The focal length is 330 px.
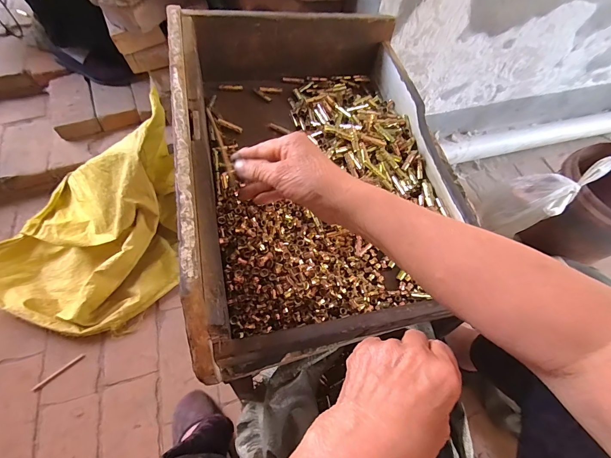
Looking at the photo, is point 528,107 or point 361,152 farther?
point 528,107

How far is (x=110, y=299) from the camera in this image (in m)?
0.767

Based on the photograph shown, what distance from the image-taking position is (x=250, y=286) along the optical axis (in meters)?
0.358

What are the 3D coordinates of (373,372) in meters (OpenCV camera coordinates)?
(0.050, 0.104, 0.237)

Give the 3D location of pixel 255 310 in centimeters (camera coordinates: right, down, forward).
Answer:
(-5.4, 8.9, 35.9)

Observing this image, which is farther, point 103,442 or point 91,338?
point 91,338

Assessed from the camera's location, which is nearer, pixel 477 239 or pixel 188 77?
pixel 477 239

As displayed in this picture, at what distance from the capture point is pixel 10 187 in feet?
2.845

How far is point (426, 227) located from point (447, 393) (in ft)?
0.405

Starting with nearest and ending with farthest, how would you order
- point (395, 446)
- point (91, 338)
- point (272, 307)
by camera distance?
point (395, 446) < point (272, 307) < point (91, 338)

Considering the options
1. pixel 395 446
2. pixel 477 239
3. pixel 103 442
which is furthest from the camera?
pixel 103 442

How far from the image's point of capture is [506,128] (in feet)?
3.419

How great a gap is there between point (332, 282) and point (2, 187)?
0.960 m

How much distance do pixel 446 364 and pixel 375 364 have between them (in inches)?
1.94

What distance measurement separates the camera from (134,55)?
0.762m

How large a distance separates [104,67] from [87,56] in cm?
4.8

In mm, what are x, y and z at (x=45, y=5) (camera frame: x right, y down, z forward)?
(-667, -575, 845)

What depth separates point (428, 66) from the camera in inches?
29.89

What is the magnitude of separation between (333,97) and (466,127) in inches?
25.89

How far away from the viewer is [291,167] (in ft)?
1.012

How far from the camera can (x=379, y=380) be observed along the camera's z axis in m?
0.231

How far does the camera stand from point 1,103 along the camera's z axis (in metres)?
0.952

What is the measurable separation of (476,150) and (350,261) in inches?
32.91
